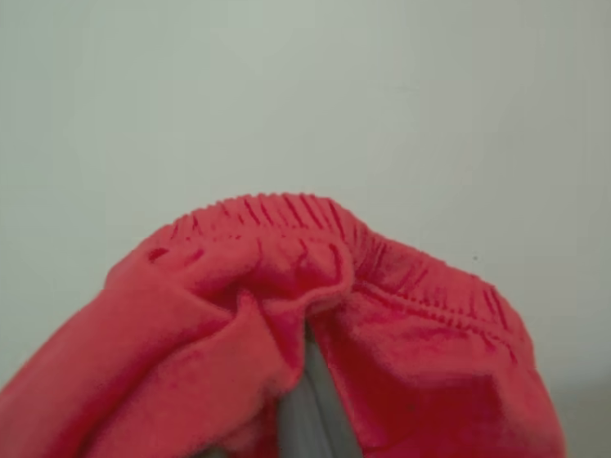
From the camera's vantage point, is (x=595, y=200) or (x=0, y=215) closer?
(x=0, y=215)

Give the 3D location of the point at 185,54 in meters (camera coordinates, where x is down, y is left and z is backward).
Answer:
(-0.254, 0.176, -0.581)

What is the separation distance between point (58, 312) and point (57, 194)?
172mm

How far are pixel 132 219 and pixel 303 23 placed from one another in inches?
15.44

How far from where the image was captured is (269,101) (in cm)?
61.8

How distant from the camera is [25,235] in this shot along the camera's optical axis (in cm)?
53.3

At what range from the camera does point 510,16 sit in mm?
711

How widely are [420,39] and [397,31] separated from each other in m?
0.04

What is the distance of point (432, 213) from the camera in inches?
27.61

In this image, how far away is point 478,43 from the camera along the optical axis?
0.70 metres

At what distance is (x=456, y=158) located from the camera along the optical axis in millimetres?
706

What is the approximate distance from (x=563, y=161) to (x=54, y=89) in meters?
0.84

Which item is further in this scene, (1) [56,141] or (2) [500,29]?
(2) [500,29]

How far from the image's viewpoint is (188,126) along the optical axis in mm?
590

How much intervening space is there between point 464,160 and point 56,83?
64.4 cm

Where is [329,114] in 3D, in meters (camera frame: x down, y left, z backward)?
(-0.178, -0.034, -0.645)

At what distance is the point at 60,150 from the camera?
0.54 metres

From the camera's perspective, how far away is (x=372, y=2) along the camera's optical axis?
65.1cm

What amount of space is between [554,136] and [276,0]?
52.8cm

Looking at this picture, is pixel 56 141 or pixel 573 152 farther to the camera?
pixel 573 152

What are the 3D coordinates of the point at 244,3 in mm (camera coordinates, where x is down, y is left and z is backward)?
(-331, 91, -598)
